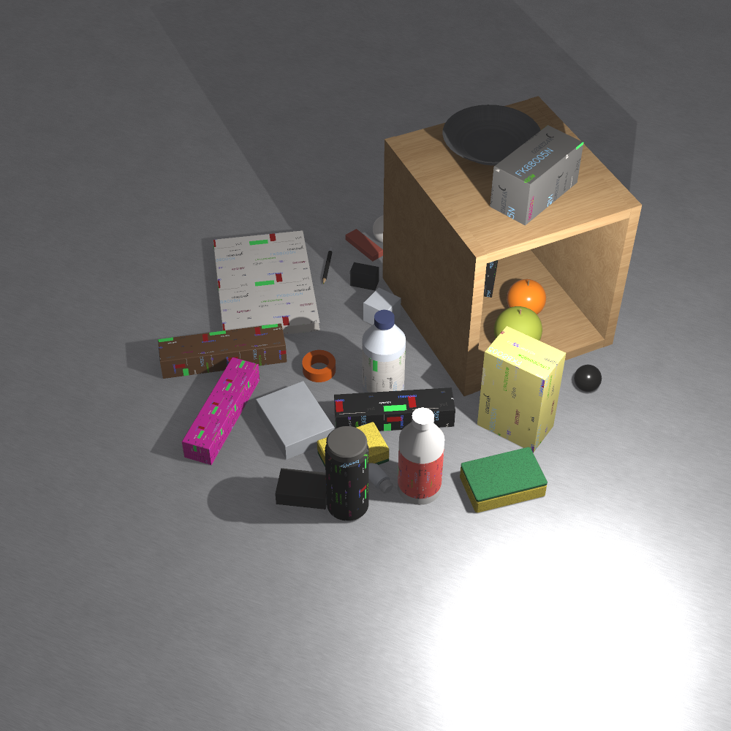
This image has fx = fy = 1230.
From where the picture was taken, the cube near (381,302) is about 2.0 m away.
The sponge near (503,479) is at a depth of 1.8 m.
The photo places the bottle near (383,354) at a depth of 1.8 m.
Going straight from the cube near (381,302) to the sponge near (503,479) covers 0.4 m.
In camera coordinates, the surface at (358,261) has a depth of 2.1 m.
